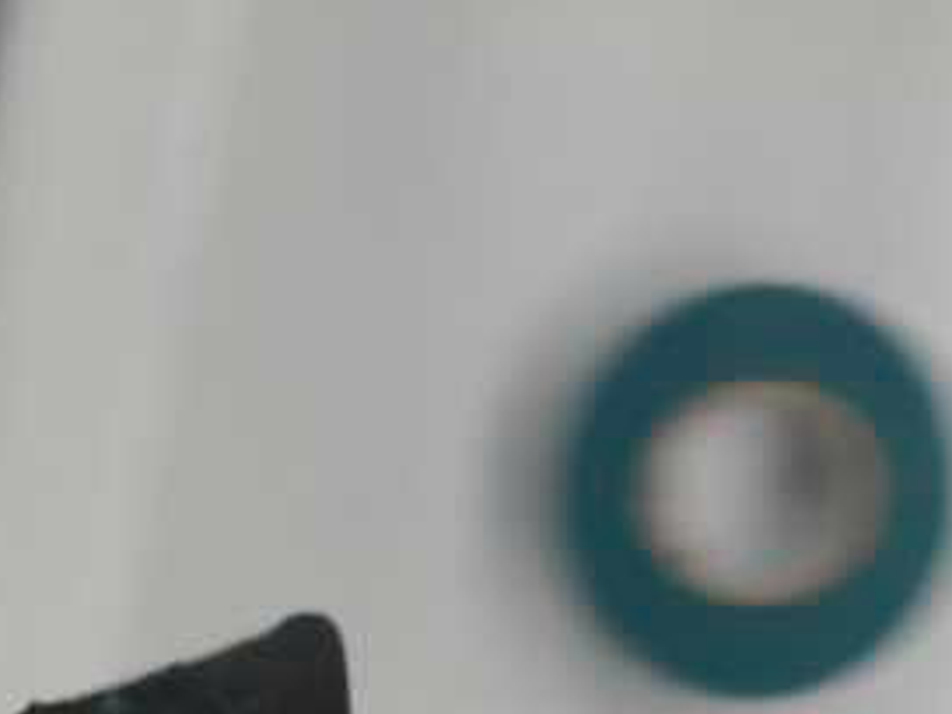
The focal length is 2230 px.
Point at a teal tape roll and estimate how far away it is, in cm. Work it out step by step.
Pixel: (782, 344)
Opposite edges: (618, 631), (898, 351)
Size in the image = sqrt((898 - 618)**2 + (631 - 351)**2) = 396 px
Actual size ~ 6.8 cm
Depth = focal length * actual size / size in the image = 2230 * 6.8 / 396 = 38.3 cm
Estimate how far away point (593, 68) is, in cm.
40.3
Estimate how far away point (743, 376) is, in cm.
38.4
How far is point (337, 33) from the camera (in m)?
0.405
